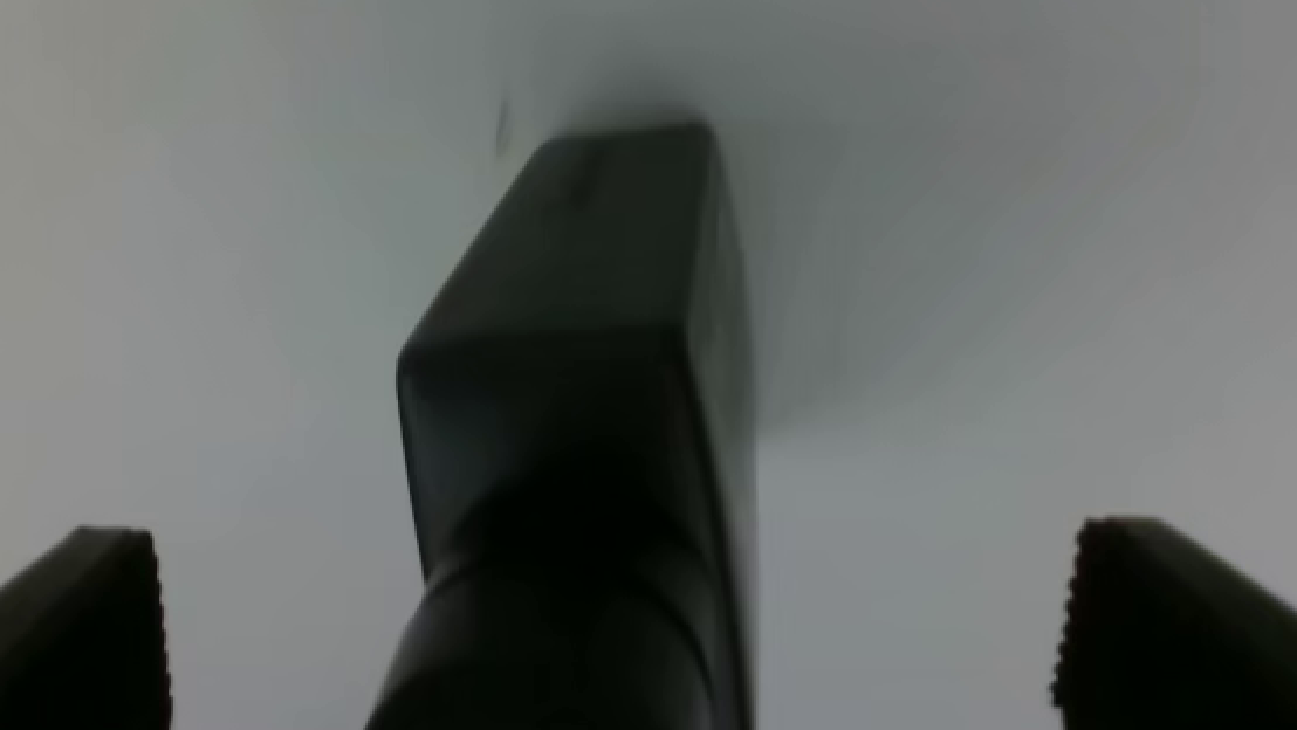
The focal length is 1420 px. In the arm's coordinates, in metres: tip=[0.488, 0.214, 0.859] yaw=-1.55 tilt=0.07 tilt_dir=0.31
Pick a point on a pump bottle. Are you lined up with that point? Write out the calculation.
Pump bottle: pixel (584, 401)
Where the gripper would land: (623, 437)
Error right in the image ≈ -0.004 m
Error up in the image ≈ 0.003 m
Image right, in the arm's axes = (cos(yaw), sin(yaw)) = (cos(-1.55), sin(-1.55)) = (0.021, -1.000)
Image up, in the arm's axes = (-sin(yaw), cos(yaw)) = (1.000, 0.021)
Move = error right * image right + error up * image up = -0.004 * (0.021, -1.000) + 0.003 * (1.000, 0.021) = (0.003, 0.004) m
New position = tip + move = (0.488, 0.214) + (0.003, 0.004) = (0.491, 0.218) m
Length of the move = sqrt(0.003^2 + 0.004^2) = 0.005 m
Lined up (within 0.02 m)? 0.005 < 0.02, so yes
